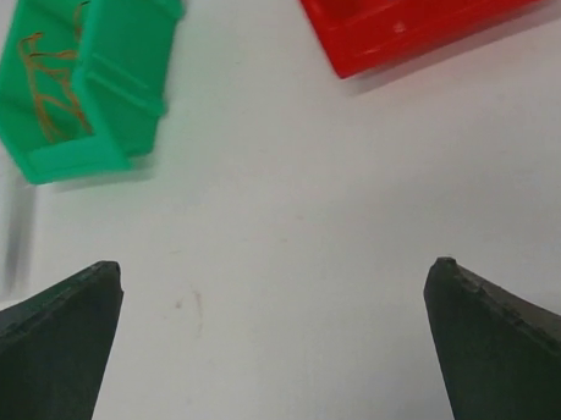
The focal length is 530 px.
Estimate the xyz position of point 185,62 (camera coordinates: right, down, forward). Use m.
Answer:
(-0.076, -0.116, 0.412)

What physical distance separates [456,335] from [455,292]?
0.40 inches

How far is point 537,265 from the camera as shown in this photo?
0.24 m

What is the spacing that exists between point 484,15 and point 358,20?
62 mm

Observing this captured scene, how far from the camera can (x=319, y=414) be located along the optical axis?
0.27 m

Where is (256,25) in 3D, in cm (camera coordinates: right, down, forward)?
(-1.9, -13.5, 38.0)

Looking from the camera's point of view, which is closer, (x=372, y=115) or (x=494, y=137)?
(x=494, y=137)

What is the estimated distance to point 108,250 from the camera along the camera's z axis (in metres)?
0.40

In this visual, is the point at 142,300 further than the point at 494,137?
Yes

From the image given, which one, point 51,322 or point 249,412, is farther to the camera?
point 249,412

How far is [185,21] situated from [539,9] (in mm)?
269

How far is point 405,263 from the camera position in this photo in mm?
270

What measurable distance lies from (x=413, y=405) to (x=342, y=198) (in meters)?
0.12

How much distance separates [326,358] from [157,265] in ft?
0.48

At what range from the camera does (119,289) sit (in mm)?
149

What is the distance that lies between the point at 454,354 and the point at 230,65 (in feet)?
0.99

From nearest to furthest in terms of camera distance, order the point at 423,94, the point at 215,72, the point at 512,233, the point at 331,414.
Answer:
1. the point at 512,233
2. the point at 331,414
3. the point at 423,94
4. the point at 215,72

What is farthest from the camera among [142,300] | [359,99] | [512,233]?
[142,300]

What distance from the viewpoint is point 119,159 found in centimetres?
36.9

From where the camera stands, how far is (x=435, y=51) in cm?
29.5

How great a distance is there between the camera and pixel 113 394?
35.3 cm

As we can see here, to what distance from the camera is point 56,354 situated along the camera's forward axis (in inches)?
4.19

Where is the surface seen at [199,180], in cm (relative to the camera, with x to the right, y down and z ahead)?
(-5.7, -2.2, 36.7)
